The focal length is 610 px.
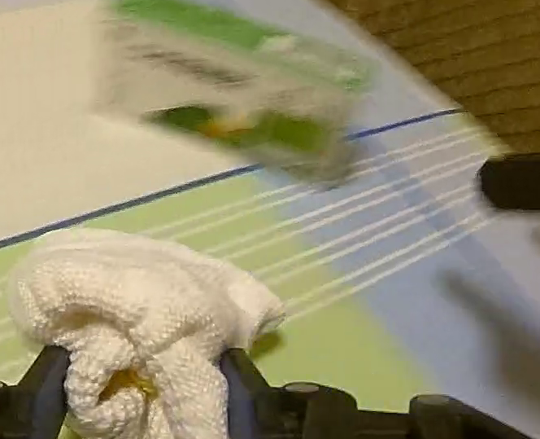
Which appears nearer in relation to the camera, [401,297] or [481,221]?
[401,297]

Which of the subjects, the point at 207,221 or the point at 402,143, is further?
the point at 402,143

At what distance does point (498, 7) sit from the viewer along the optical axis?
0.716 meters

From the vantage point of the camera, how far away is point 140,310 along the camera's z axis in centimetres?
12.7

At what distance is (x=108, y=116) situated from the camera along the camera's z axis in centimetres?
28.1

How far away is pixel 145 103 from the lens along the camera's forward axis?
0.272 m

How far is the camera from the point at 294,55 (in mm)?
248

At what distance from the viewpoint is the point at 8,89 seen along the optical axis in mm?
277

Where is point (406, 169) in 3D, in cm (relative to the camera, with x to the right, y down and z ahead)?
(7.1, -2.6, 30.9)

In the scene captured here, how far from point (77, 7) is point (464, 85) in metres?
0.587

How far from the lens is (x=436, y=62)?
31.99 inches

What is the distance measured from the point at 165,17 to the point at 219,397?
175 millimetres

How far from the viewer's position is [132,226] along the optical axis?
236mm

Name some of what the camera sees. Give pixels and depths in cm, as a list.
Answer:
- crumpled white cloth (147, 324): 12.7 cm

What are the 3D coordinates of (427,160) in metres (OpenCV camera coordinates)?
(0.086, -0.031, 0.320)

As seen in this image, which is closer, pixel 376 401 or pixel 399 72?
pixel 376 401

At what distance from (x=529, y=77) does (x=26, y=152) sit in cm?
65.5

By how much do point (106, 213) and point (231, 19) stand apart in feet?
0.333
